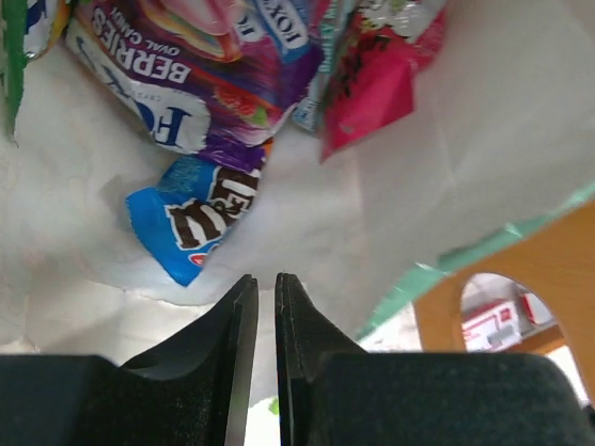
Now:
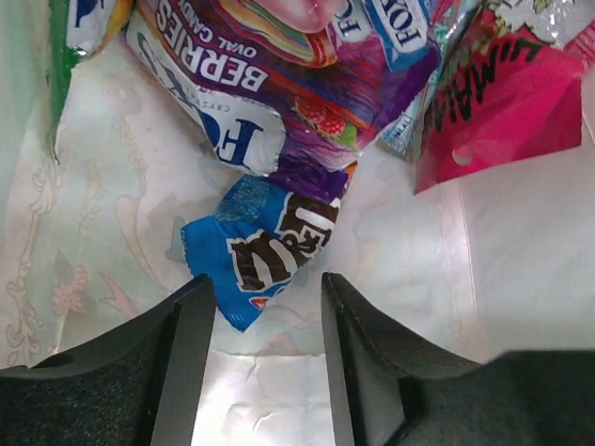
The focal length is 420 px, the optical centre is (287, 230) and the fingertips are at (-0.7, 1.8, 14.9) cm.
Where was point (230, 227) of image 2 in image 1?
[167, 197]
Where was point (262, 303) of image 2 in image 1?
[199, 259]
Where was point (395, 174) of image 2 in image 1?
[307, 148]
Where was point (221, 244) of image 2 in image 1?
[161, 211]
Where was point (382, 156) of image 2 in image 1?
[297, 135]
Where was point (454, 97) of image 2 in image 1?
[340, 81]
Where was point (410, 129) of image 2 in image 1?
[315, 110]
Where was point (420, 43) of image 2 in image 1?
[302, 41]
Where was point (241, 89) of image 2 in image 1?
[169, 81]
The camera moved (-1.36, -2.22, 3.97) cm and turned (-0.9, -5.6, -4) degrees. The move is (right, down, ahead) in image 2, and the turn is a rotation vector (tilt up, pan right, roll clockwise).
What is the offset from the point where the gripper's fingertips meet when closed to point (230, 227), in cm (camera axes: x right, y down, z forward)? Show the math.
Same point in image 1: (167, 197)
Lens distortion: small
Corrected for the turn = (167, 197) rotated by (0.9, 5.6, 4) degrees = (213, 184)
Shift in y = 184 - 227 = -43 px
Pixels from centre = 184 - 230 = -46 px
Depth = (focal length × move down - pixels from centre × move ahead) / shift = (420 × (-2.22) - (-46) × 3.97) / (-43) = (-932.4 - (-182.62)) / (-43) = -749.78 / (-43) = 17.4 cm
Right of the camera = (x - centre x) × depth / focal length = (230 - 287) × 17.4 / 420 = -2.4 cm
Down from the camera = (y - centre y) × depth / focal length = (227 - 230) × 17.4 / 420 = -0.1 cm
Offset = (right, down, depth) - fingertips = (-2.4, -0.1, 17.4) - (-0.7, 1.8, 14.9) = (-1.7, -1.9, 2.5) cm
Would the fingertips close on that exact spot? no
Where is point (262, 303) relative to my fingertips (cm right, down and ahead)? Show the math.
Same point in image 1: (199, 259)
Lens distortion: small
Corrected for the turn = (199, 259) rotated by (0.9, 5.6, 4) degrees = (240, 247)
Shift in y = 247 - 303 = -56 px
Pixels from centre = 247 - 230 = 17 px
Depth = (focal length × move down - pixels from centre × move ahead) / shift = (420 × (-2.22) - 17 × 3.97) / (-56) = (-932.4 - 67.49) / (-56) = -999.89 / (-56) = 17.9 cm
Right of the camera = (x - centre x) × depth / focal length = (262 - 287) × 17.9 / 420 = -1.1 cm
Down from the camera = (y - centre y) × depth / focal length = (303 - 230) × 17.9 / 420 = 3.1 cm
Offset = (right, down, depth) - fingertips = (-1.1, 3.1, 17.9) - (-0.7, 1.8, 14.9) = (-0.4, 1.3, 3.0) cm
Would the fingertips close on that exact spot? no
